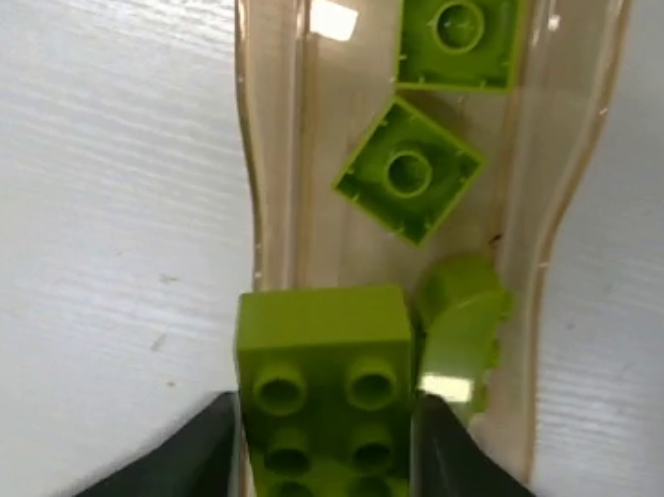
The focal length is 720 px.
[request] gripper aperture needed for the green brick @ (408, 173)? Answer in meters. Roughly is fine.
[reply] 0.03 m
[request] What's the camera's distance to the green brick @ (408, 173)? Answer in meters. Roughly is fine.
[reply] 0.21 m
